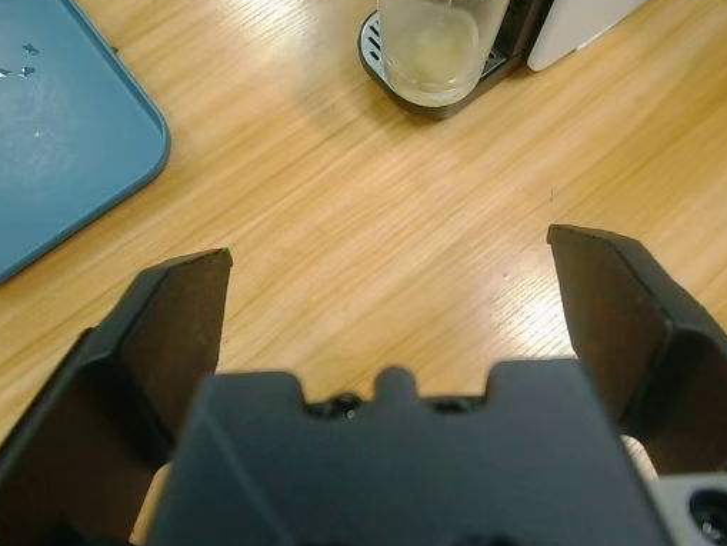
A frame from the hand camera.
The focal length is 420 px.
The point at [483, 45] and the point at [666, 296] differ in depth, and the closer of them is the point at [666, 296].
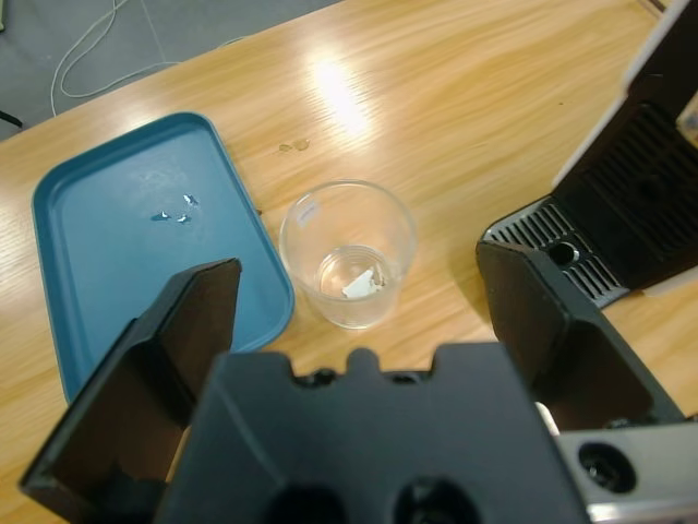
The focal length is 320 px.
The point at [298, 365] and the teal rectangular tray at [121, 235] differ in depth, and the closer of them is the point at [298, 365].
